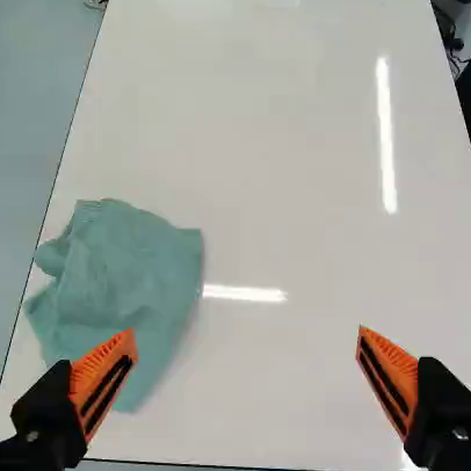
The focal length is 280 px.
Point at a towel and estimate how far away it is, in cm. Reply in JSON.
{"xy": [118, 291], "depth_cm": 28.8}
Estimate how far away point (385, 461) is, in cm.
27.7
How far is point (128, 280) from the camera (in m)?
0.296
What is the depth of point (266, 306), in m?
0.328
